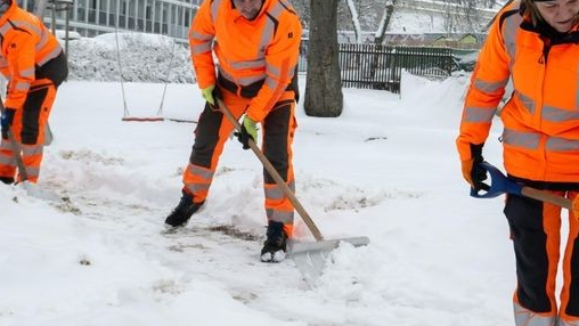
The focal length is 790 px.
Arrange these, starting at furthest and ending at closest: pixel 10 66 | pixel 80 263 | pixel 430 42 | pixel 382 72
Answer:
pixel 430 42 → pixel 382 72 → pixel 10 66 → pixel 80 263

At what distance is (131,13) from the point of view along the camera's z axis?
195ft

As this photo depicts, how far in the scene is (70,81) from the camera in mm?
19520

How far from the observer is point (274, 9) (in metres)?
4.94

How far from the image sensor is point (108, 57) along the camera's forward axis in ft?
73.0

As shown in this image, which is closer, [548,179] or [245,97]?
[548,179]

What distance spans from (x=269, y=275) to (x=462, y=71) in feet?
52.7

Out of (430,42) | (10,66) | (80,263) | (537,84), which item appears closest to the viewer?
(537,84)

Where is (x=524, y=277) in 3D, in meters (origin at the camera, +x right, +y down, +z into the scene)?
(0.87, 0.43, 2.88)

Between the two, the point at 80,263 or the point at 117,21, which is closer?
the point at 80,263

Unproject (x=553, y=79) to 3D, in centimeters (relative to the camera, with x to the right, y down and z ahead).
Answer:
(93, -29, 269)

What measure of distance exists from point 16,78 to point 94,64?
16.2 metres

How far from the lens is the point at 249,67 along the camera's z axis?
16.6 feet

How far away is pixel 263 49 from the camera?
4991 mm

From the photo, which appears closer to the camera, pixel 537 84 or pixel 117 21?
pixel 537 84

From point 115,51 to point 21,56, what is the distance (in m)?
16.8

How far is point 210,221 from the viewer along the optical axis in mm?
5899

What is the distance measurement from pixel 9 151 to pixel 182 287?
9.60 ft

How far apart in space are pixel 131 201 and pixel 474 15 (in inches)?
1191

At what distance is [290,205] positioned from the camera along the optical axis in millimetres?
4968

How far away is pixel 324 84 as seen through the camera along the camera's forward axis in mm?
14248

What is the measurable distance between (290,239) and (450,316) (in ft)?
4.48

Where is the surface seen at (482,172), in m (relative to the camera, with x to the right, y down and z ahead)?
(0.74, 0.04, 2.99)
